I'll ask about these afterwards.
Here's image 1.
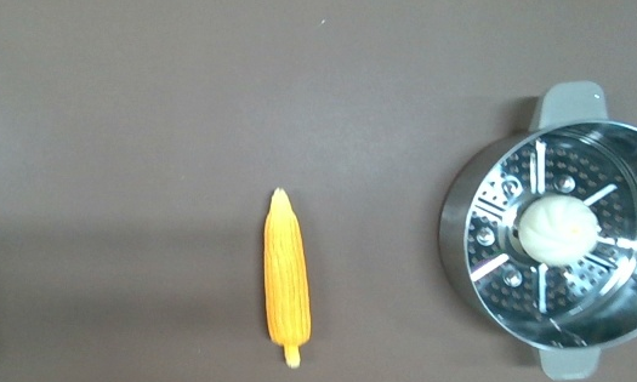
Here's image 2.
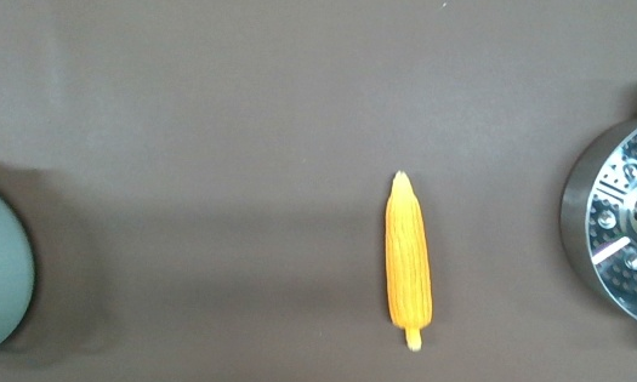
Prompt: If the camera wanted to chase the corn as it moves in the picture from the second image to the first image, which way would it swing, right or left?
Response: left

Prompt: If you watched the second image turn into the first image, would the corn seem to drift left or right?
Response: left

